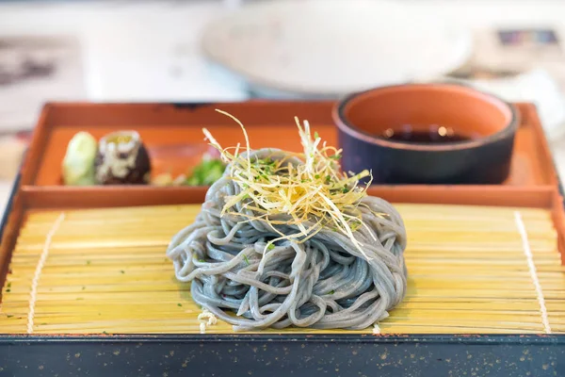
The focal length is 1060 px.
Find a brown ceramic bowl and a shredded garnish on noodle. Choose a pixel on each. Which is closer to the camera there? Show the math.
Brown ceramic bowl: at (427, 135), depth ≈ 62.8 cm
Shredded garnish on noodle: at (297, 187), depth ≈ 48.6 cm
Comparison: 48.6 < 62.8
Closer: shredded garnish on noodle
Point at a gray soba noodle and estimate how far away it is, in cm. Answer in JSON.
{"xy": [291, 267], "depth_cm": 48.4}
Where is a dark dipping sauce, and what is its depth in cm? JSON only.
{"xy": [424, 135], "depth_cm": 62.8}
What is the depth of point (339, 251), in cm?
49.3
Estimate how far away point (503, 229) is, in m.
0.536
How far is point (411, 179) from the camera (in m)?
0.563
